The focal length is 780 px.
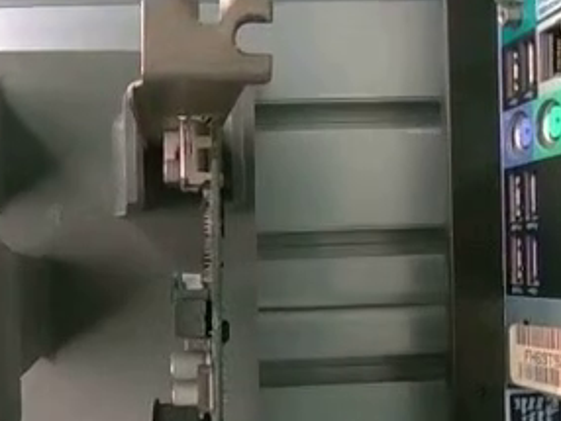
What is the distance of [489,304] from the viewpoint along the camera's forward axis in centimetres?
23.7

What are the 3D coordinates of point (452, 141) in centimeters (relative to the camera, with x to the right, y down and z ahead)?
(4.9, -1.9, 23.9)

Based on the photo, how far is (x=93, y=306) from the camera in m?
0.226

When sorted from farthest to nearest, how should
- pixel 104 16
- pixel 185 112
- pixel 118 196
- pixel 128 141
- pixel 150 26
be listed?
pixel 104 16 → pixel 118 196 → pixel 128 141 → pixel 185 112 → pixel 150 26

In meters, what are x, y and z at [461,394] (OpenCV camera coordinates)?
(0.054, 0.055, 0.237)

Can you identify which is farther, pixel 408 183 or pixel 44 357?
pixel 408 183

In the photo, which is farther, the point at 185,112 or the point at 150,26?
the point at 185,112

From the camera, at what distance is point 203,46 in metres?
0.115

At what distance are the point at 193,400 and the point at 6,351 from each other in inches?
2.83

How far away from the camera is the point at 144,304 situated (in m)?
0.229

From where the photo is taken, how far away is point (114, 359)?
0.740 ft

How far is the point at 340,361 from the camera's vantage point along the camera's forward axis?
24.4 cm

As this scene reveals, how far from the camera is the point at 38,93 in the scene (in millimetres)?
228

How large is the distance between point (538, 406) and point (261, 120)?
11.9cm

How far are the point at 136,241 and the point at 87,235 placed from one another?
0.58 inches

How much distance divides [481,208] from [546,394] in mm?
56

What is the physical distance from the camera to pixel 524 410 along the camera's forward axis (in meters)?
0.236

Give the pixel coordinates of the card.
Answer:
(199, 406)
